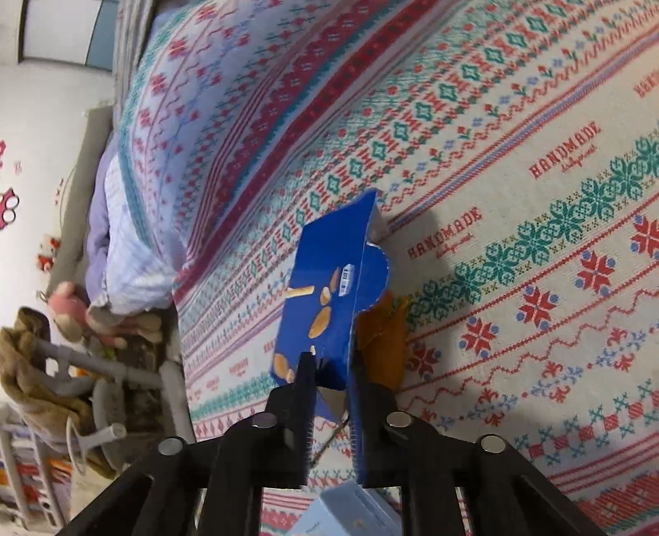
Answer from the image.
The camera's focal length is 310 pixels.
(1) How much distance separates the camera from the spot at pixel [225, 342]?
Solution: roughly 29.8 centimetres
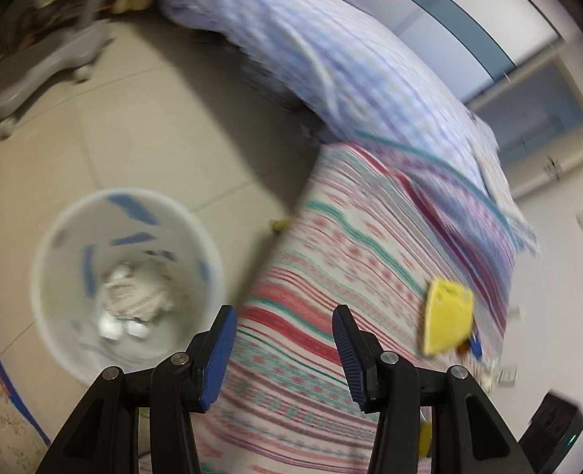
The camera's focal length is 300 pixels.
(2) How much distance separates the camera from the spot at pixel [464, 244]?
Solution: roughly 40.4 centimetres
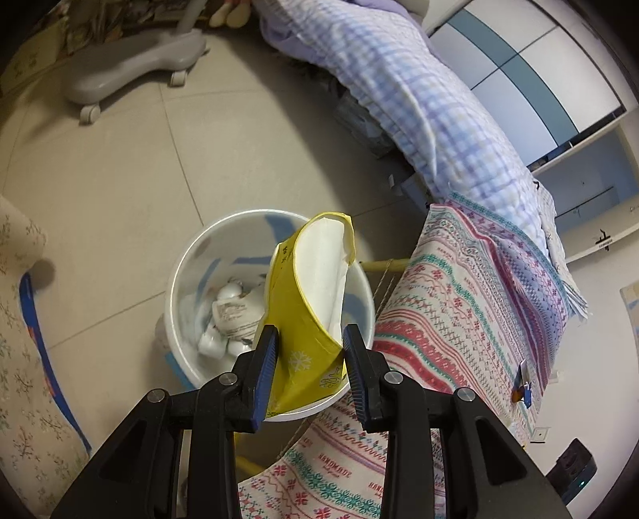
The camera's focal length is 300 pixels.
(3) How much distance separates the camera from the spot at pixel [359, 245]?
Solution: roughly 67.8 centimetres
